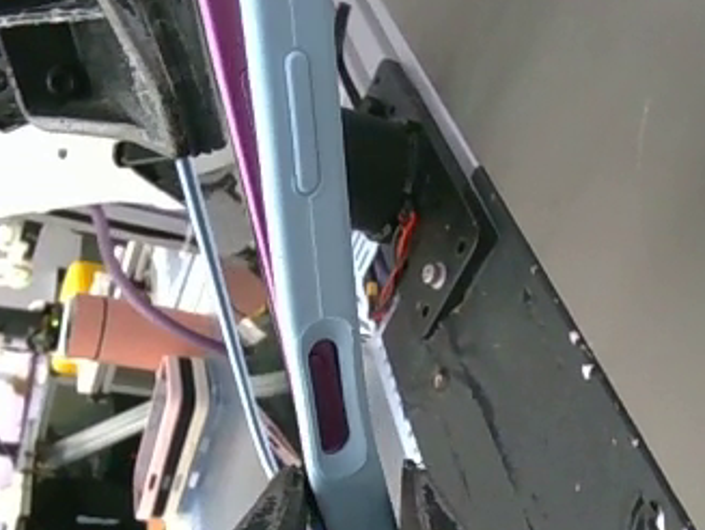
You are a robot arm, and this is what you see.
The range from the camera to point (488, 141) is 0.426 m.
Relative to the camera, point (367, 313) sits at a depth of 0.494 m.
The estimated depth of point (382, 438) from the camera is 0.454 m.
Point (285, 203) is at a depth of 0.110 m.
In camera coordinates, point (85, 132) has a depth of 0.197 m.
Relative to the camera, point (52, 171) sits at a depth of 0.452 m.
